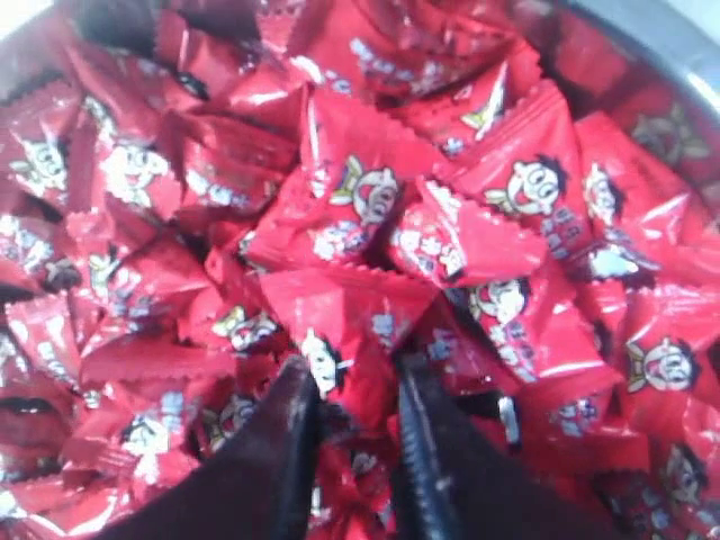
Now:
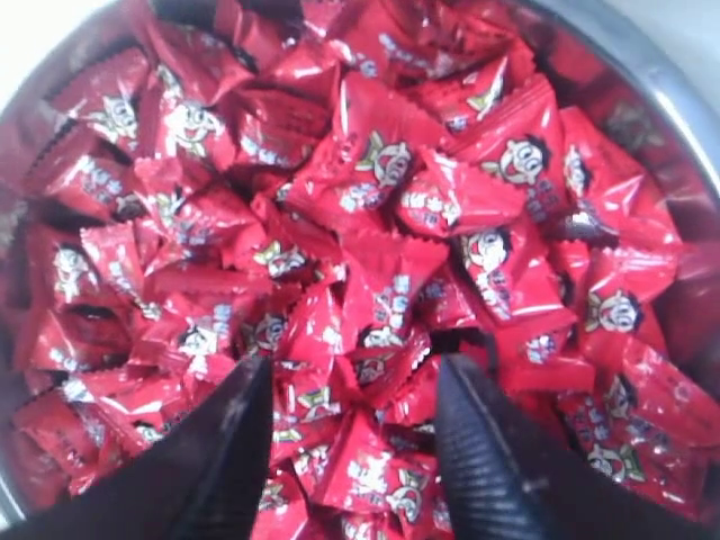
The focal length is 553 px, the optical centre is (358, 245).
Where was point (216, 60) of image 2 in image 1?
[156, 87]
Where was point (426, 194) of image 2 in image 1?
[421, 233]
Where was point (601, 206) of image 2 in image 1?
[639, 235]
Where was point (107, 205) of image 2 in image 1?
[36, 273]
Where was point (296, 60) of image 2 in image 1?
[255, 84]
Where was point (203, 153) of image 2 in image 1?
[147, 203]
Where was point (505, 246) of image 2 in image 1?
[522, 291]
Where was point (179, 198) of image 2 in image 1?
[113, 261]
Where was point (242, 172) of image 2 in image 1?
[194, 222]
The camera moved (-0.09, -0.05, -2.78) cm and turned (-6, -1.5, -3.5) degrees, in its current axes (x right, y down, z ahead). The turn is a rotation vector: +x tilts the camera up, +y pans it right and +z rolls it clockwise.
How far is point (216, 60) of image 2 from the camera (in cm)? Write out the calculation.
Same point in image 1: (156, 87)
Lens distortion: small
Without the rotation = (156, 87) rotated by (6, 1.5, 3.5) degrees = (177, 12)
Disparity in y = 12 - 60 = -48 px
Pixels from centre = 12 - 245 = -233 px
Depth = (focal length * move down - pixels from centre * move ahead) / disparity = (553 * (-0.05) - (-233) * (-2.78)) / (-48) = (-27.65 - 647.74) / (-48) = -675.39 / (-48) = 14.1 cm
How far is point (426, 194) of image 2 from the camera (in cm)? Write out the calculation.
Same point in image 1: (421, 233)
Lens distortion: small
Without the rotation = (421, 233) rotated by (6, 1.5, 3.5) degrees = (439, 179)
Disparity in y = 179 - 194 = -15 px
Pixels from centre = 179 - 245 = -66 px
Depth = (focal length * move down - pixels from centre * move ahead) / disparity = (553 * (-0.05) - (-66) * (-2.78)) / (-15) = (-27.65 - 183.48) / (-15) = -211.13 / (-15) = 14.1 cm
